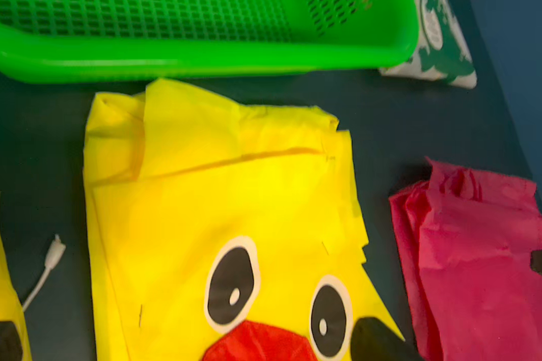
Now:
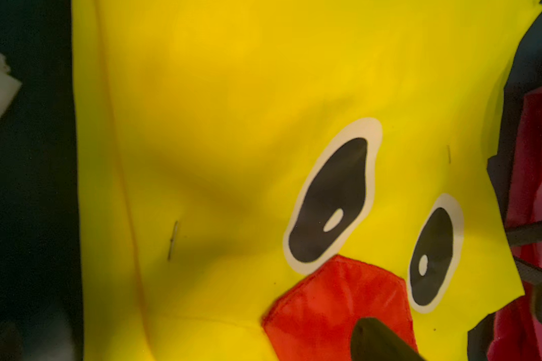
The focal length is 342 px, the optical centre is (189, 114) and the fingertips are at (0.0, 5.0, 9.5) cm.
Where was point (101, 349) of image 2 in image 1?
out of view
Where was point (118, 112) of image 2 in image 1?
[109, 252]
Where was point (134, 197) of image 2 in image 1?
[118, 294]
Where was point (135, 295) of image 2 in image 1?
[124, 348]
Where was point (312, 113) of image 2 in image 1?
[206, 239]
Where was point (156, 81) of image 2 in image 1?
[124, 238]
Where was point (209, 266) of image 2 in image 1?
[161, 329]
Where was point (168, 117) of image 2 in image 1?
[133, 250]
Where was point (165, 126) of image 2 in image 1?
[132, 255]
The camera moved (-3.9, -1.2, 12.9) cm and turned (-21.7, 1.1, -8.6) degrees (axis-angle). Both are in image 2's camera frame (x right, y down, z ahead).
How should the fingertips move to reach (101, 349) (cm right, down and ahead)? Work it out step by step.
In image 1: out of view, so can't triangulate
Depth ≈ 10.3 cm
Right of the camera ≈ -2.7 cm
Down from the camera ≈ 6.6 cm
Offset = (right, down, depth) - fingertips = (-2.7, 6.6, 10.3) - (0.0, 5.0, 9.5) = (-2.7, 1.6, 0.8) cm
Is that point where the fingertips would close? maybe
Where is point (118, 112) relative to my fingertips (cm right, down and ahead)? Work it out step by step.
In image 1: (109, 252)
Lens distortion: small, but non-square pixels can throw off triangulation
Depth ≈ 9.4 cm
Right of the camera = (x - centre x) · depth / focal length = (118 - 189) · 9.4 / 342 = -2.0 cm
Down from the camera = (y - centre y) · depth / focal length = (112 - 114) · 9.4 / 342 = -0.1 cm
Offset = (right, down, depth) - fingertips = (-2.0, -0.1, 9.4) - (0.0, 5.0, 9.5) = (-2.0, -5.1, -0.1) cm
Is that point where the fingertips would close? no
